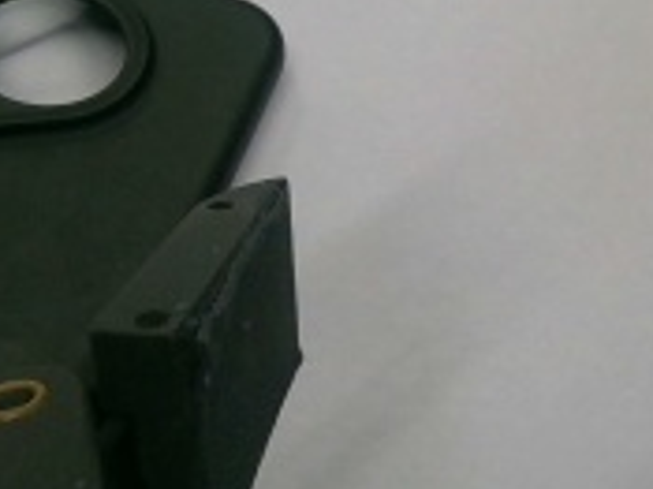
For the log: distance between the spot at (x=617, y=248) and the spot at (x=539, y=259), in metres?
0.021 metres
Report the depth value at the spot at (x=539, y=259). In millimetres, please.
182 millimetres
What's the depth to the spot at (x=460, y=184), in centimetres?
18.8 centimetres
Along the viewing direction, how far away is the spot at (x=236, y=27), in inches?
7.3 inches
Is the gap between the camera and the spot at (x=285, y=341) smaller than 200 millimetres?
yes
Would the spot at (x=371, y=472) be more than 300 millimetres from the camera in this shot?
no
